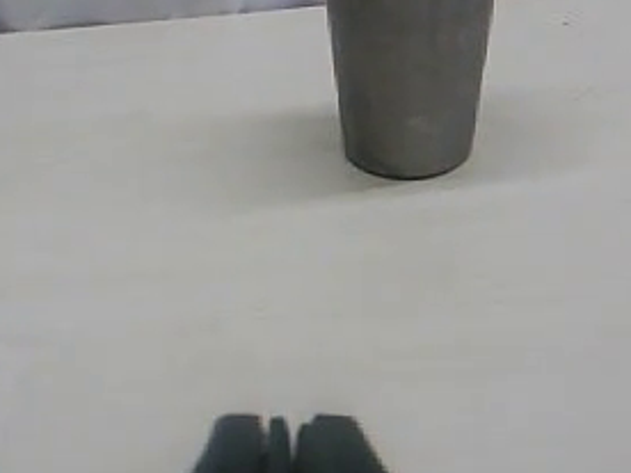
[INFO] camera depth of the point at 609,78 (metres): 0.580
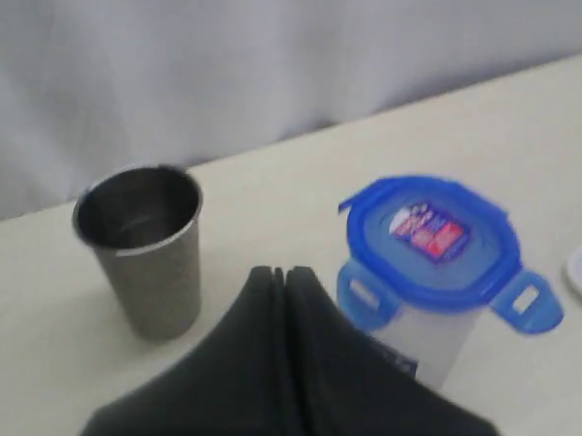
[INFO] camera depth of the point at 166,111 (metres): 0.512
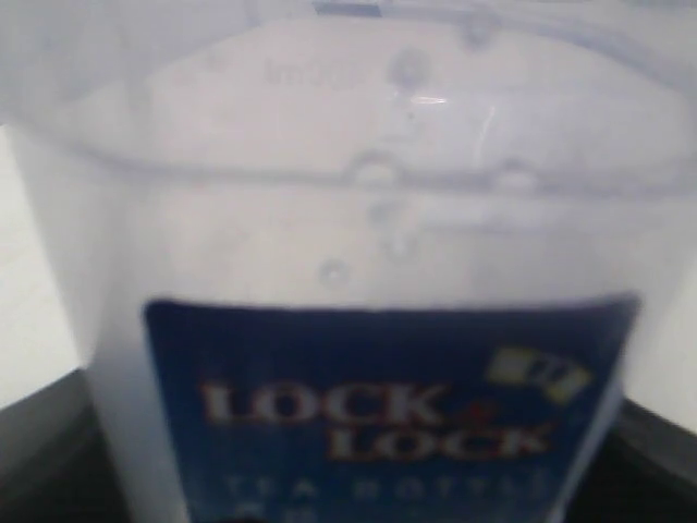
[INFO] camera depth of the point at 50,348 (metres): 0.206
